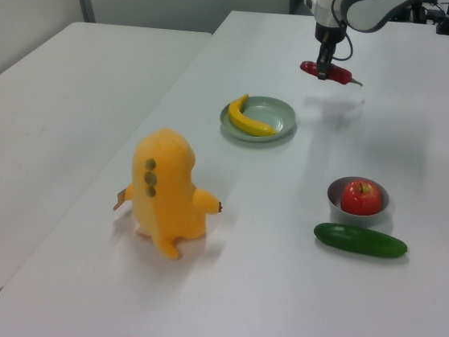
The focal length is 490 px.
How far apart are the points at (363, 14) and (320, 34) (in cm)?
20.2
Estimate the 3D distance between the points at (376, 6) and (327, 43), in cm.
22.7
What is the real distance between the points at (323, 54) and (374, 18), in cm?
23.0
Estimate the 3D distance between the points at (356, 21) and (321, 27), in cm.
17.0
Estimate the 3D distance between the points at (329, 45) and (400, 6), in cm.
24.9
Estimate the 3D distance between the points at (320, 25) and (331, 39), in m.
0.043
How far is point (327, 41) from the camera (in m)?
1.199
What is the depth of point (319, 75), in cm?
130.5
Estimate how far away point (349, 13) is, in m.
1.016
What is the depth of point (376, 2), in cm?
97.9
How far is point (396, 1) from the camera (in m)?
0.966
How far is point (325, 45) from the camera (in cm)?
120.9
